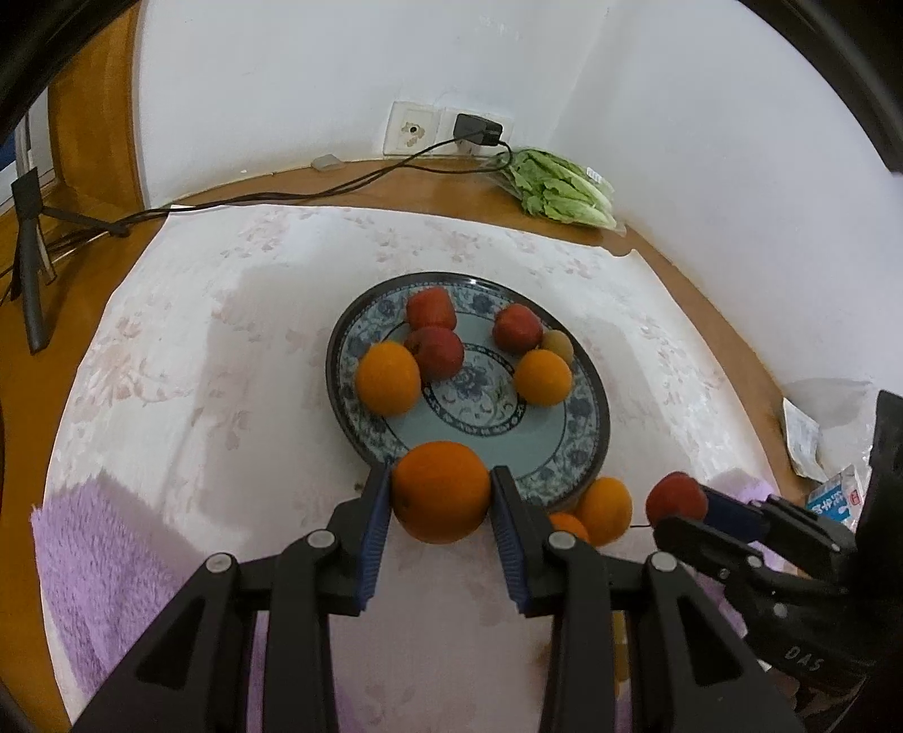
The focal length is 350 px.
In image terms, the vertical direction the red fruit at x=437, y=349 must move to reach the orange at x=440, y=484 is down.
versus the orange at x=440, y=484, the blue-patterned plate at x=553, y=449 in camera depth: farther
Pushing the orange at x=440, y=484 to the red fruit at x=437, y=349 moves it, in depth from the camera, farther
